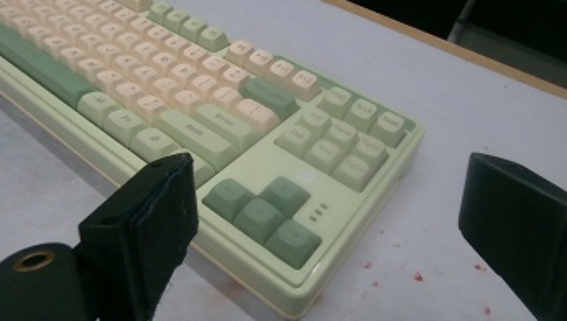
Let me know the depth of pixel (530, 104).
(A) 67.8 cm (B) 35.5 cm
(B)

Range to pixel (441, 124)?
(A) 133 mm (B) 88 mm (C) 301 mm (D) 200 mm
(C)

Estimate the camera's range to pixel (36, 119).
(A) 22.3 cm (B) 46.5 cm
(A)

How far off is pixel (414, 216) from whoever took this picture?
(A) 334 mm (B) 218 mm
(B)

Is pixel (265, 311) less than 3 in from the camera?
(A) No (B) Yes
(A)

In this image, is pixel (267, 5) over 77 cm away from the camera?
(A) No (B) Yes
(A)

